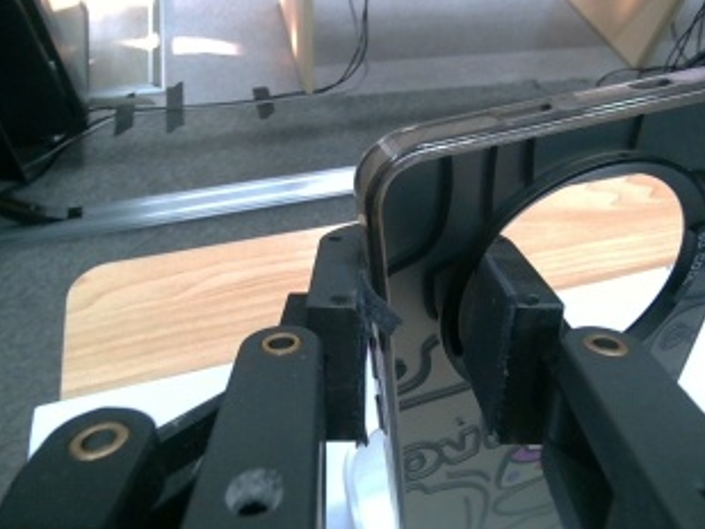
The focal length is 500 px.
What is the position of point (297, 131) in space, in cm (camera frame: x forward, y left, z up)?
(142.2, 15.6, 38.3)

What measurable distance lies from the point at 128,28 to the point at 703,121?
1941 millimetres

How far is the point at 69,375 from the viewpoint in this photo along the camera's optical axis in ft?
0.94

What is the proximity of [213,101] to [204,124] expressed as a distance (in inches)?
4.34

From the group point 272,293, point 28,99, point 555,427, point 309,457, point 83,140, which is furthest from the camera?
point 83,140

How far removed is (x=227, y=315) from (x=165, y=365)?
0.154 feet

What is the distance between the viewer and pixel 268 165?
1336 millimetres

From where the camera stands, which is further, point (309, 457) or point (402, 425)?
point (402, 425)

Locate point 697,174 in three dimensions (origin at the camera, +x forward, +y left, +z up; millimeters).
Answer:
(96, -68, 18)

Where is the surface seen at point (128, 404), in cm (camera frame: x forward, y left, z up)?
(26.7, 12.0, -7.5)

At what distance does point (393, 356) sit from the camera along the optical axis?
3.91 inches

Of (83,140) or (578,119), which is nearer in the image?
(578,119)

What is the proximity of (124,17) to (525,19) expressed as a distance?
4.749 feet

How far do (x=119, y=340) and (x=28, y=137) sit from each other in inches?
48.99

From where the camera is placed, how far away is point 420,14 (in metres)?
1.82

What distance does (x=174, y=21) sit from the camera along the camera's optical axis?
67.59 inches

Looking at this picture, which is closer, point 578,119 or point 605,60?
point 578,119

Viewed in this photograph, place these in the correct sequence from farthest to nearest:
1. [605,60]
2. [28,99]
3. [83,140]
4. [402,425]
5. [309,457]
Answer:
[605,60], [83,140], [28,99], [402,425], [309,457]

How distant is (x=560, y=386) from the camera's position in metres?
0.07

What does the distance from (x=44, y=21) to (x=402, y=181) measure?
4.452 feet

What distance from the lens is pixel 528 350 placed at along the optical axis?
0.260 feet

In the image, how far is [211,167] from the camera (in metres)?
1.32

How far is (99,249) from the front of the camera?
44.44 inches
